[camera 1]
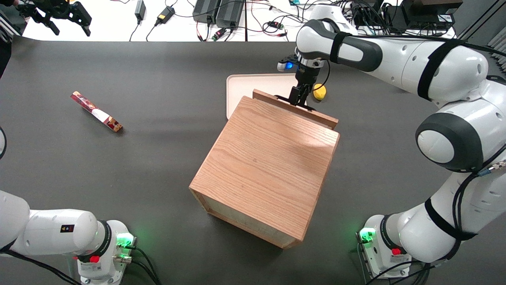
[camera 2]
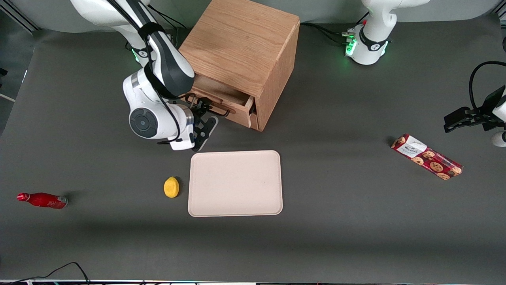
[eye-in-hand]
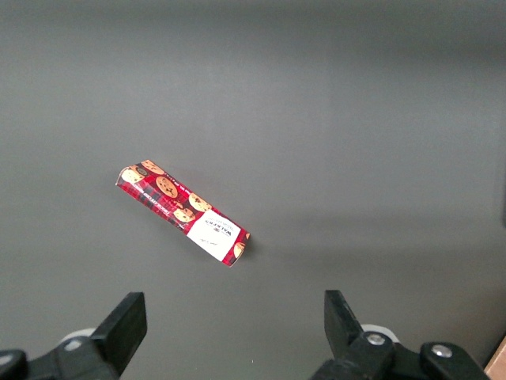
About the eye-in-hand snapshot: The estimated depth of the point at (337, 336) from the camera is 11.6 cm.
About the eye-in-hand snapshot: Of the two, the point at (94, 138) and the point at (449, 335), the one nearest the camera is the point at (94, 138).
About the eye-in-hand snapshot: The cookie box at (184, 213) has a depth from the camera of 49.6 cm.
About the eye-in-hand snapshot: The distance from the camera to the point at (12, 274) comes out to 57.5 cm.
